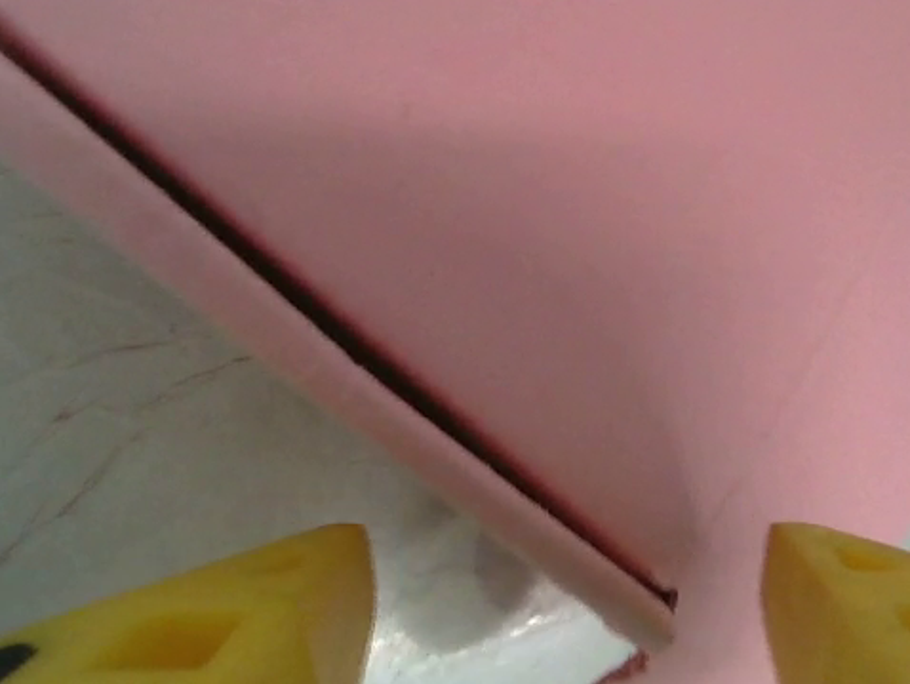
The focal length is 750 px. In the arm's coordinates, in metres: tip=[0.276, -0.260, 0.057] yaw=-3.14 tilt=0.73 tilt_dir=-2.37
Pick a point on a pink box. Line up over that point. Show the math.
Pink box: at (633, 164)
Spot straight below the gripper: (566, 565)
Offset right in the image ~ 0.011 m
Offset up in the image ~ 0.051 m
Image right, in the arm's axes = (cos(yaw), sin(yaw)) = (cos(-3.14), sin(-3.14)) = (-1.000, -0.002)
Image up, in the arm's axes = (-sin(yaw), cos(yaw)) = (0.002, -1.000)
Move = offset right * image right + offset up * image up = 0.011 * (-1.000, -0.002) + 0.051 * (0.002, -1.000) = (-0.011, -0.051) m
Goal = tip + move = (0.276, -0.260) + (-0.011, -0.051) = (0.265, -0.311) m
Length of the move = sqrt((-0.011)**2 + (-0.051)**2) = 0.052 m
Lined up already (within 0.02 m)? 0.052 >= 0.02, so no
